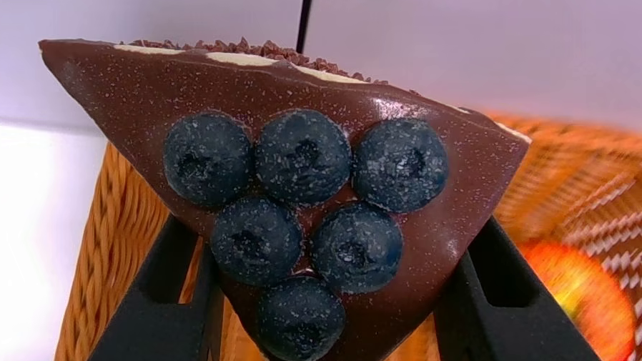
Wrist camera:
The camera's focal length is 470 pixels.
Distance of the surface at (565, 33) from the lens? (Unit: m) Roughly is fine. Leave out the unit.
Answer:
0.21
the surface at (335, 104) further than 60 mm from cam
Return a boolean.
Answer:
true
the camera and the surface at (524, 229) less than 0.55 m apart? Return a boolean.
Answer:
true
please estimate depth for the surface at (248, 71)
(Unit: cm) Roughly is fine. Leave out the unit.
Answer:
9
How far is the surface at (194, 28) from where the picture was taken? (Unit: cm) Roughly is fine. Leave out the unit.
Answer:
21
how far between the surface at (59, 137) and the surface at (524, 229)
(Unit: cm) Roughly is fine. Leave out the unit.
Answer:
31
